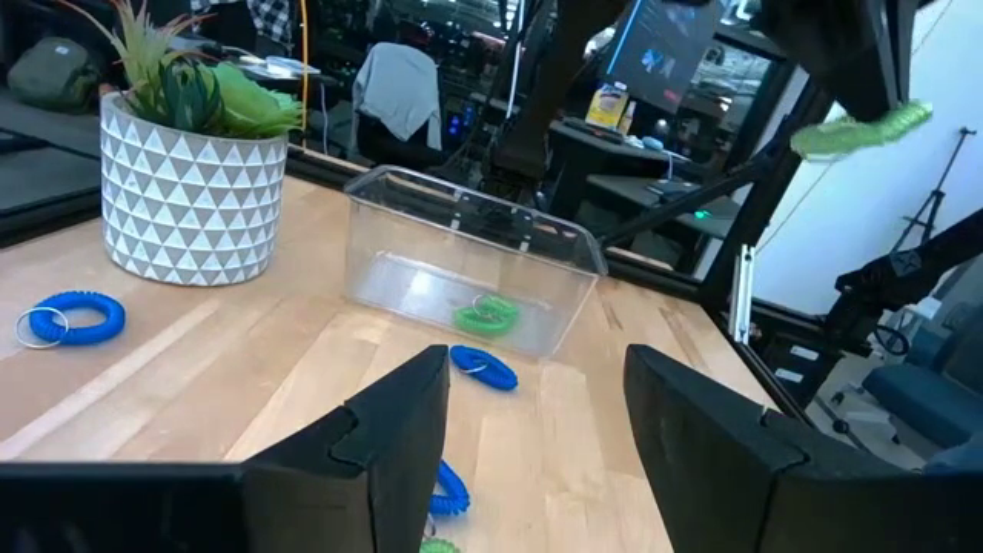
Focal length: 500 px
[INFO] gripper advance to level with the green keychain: 14.8 cm.
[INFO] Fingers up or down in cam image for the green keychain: Up.
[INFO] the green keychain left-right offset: Right 16.2 cm.
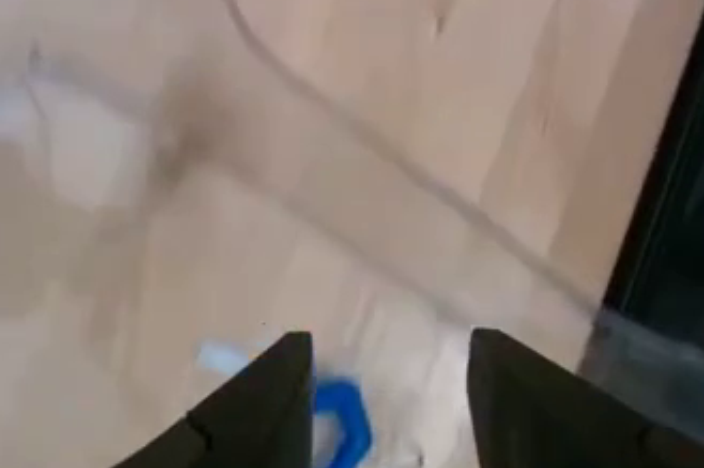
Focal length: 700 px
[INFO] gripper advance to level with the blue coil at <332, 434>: 13.0 cm.
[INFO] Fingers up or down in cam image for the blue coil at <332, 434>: Down.
